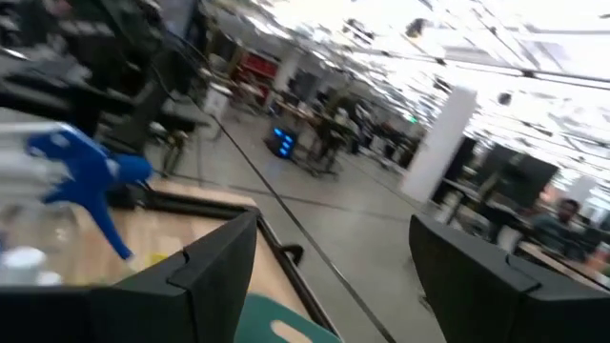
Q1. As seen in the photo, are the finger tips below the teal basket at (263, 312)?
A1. No.

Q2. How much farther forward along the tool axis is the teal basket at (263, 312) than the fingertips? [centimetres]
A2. For the fingertips to be even with the teal basket at (263, 312), the arm must advance 23.5cm.

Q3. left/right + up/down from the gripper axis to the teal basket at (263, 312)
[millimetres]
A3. The in-plane displacement from the gripper axis to the teal basket at (263, 312) amounts to 69mm left and 273mm down.

